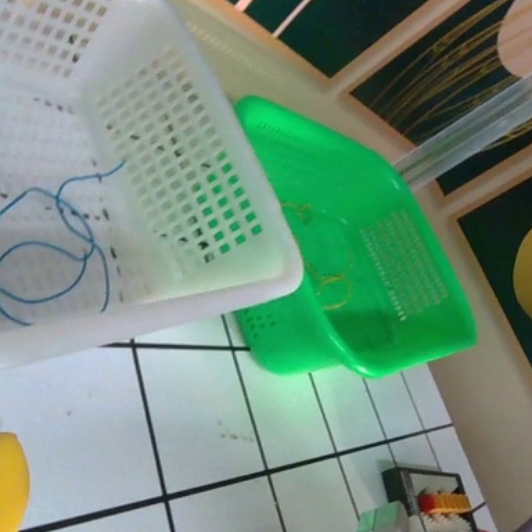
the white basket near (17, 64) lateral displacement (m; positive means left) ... 0.200
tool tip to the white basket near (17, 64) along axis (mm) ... 349
